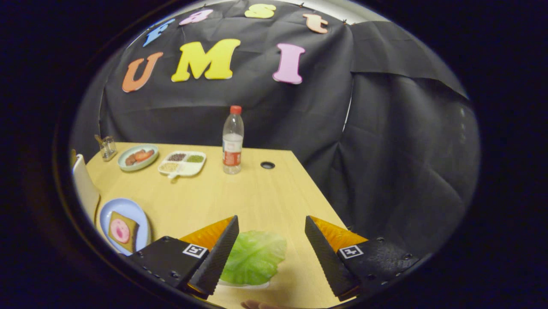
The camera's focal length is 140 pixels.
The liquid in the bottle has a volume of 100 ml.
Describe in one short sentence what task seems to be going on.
The gripper seems to be handling a lettuce leaf, perhaps to prepare food.
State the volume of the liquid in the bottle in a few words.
100 ml
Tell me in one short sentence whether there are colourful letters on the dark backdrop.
Yes, there are colourful letters on the dark backdrop.
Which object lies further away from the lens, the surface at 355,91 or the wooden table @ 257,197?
The surface at 355,91.
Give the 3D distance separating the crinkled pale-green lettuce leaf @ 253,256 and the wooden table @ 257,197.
7.5 inches.
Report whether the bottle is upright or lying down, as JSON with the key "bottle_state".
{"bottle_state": "upright"}
